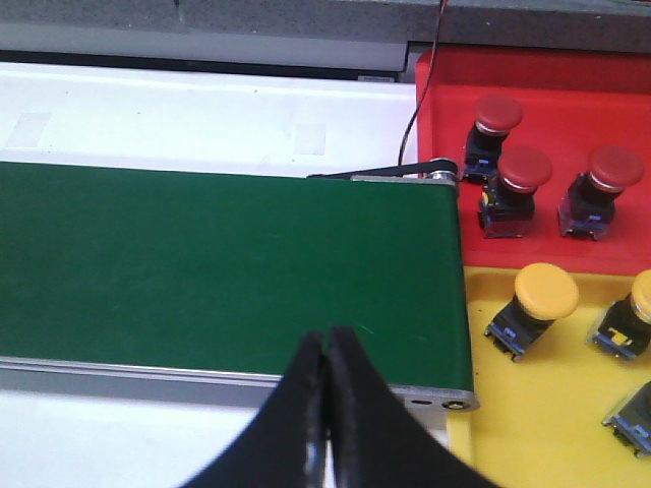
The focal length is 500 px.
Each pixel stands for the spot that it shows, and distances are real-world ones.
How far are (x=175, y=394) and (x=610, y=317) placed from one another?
0.304 m

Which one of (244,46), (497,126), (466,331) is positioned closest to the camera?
(466,331)

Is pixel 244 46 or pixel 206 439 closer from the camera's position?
pixel 206 439

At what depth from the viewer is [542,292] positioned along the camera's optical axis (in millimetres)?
307

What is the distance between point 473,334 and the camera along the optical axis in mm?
372

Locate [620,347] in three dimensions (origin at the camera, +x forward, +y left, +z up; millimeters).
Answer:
(336, -198, -76)

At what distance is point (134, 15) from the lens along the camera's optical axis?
483 mm

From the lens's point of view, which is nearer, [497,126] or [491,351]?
[491,351]

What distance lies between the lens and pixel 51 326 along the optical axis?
1.013 feet

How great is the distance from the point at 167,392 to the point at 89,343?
76mm

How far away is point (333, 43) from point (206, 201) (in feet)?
0.783

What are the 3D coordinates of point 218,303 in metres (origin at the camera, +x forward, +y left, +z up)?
(0.316, 0.066, -0.045)

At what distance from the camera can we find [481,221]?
1.374 feet

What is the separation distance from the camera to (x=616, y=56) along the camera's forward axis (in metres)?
0.476

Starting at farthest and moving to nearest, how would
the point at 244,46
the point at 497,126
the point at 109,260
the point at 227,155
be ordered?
the point at 244,46 > the point at 227,155 > the point at 497,126 > the point at 109,260

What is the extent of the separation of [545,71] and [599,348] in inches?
10.90

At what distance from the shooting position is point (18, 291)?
0.323 metres

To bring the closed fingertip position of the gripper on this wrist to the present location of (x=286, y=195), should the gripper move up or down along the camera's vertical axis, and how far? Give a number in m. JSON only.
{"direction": "up", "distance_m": 0.058}

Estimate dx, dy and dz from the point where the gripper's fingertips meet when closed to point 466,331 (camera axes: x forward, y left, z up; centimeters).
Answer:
(18.8, -8.4, -2.9)

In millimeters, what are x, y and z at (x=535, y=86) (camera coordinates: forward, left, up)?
(514, -217, 148)

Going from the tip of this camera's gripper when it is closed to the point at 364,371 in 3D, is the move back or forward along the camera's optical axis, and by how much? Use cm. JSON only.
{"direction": "back", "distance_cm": 2.6}

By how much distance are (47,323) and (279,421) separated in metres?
0.286

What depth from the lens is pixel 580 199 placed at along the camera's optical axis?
39.1 cm

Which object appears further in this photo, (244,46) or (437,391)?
(244,46)

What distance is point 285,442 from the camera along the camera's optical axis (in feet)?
0.229

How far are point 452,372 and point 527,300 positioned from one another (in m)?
0.065

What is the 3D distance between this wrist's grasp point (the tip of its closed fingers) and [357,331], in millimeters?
191
